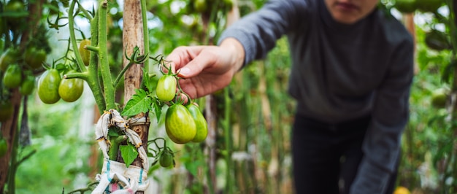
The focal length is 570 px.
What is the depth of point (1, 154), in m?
1.164
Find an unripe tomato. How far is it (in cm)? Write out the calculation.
Pixel: (179, 124)
Endpoints: (173, 104), (185, 142)
Apparent size = sqrt((185 - 173)^2 + (142 - 104)^2) = 40 px
True size ≈ 5.9 cm
Depth = focal length * true size / apparent size = 570 * 5.9 / 40 = 84.1 cm
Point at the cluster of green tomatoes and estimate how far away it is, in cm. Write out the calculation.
Pixel: (180, 112)
Endpoints: (163, 75), (195, 141)
Apparent size = sqrt((195 - 163)^2 + (141 - 75)^2) = 73 px
True size ≈ 10.8 cm
Depth = focal length * true size / apparent size = 570 * 10.8 / 73 = 84.3 cm
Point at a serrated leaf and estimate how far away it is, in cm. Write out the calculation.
Pixel: (137, 103)
Endpoints: (123, 115), (148, 95)
Apparent size = sqrt((148 - 123)^2 + (115 - 95)^2) = 32 px
True size ≈ 4.4 cm
Depth = focal length * true size / apparent size = 570 * 4.4 / 32 = 78.4 cm
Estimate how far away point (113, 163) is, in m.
0.788
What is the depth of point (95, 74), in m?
0.827
